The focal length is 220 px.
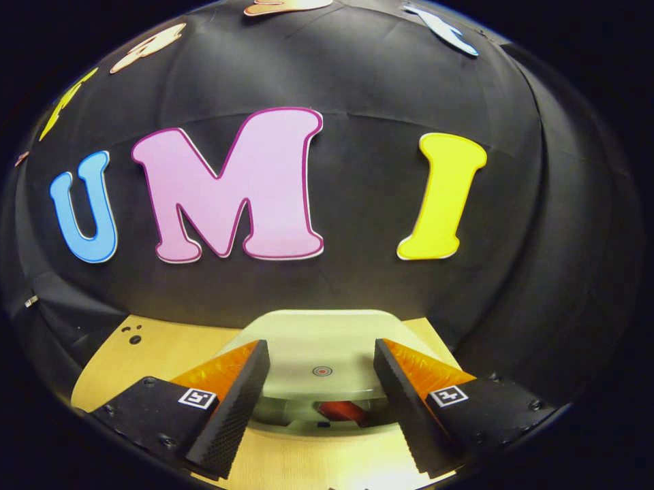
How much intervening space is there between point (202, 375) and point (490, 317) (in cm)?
79.2

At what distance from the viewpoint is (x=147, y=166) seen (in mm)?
268

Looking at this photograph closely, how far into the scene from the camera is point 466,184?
35.2 cm

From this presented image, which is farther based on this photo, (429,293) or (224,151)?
(429,293)

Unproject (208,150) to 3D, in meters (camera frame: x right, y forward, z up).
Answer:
(-0.185, 0.282, 0.172)

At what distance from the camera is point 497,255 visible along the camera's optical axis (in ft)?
1.50

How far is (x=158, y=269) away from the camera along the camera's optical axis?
388mm

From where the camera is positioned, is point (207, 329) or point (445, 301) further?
point (207, 329)

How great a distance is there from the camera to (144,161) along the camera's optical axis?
0.857ft

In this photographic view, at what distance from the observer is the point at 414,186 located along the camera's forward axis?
1.154 feet

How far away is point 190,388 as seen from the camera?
2.31 inches

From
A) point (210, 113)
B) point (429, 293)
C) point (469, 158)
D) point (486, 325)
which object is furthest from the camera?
point (486, 325)

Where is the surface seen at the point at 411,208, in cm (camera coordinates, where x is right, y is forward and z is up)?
(15.3, 37.4, 7.5)

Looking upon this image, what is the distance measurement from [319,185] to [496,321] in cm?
71.4

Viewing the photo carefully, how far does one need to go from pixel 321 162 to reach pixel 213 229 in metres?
0.23

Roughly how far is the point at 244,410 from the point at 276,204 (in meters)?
0.32

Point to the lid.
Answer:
[319, 330]

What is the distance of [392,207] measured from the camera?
0.37 meters
